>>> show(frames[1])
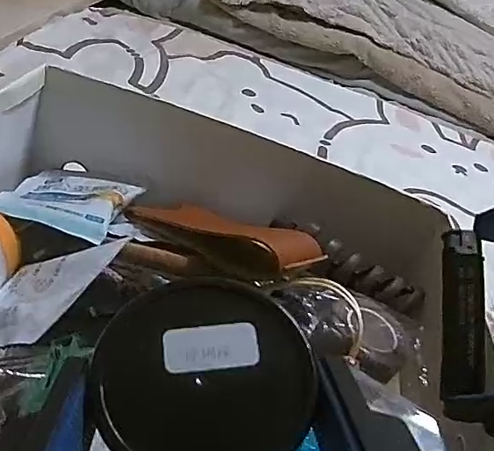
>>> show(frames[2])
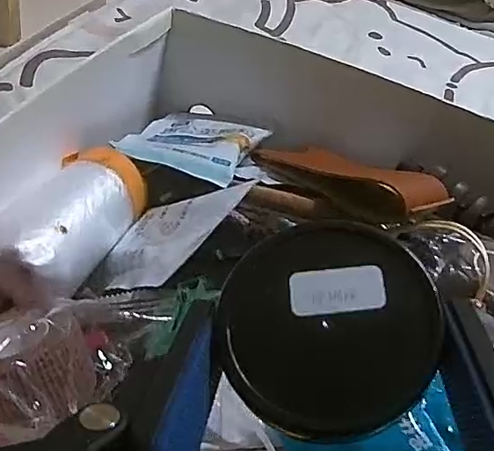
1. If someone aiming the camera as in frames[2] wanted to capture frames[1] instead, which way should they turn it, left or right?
Right
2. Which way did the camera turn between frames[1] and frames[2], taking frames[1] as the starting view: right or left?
Left
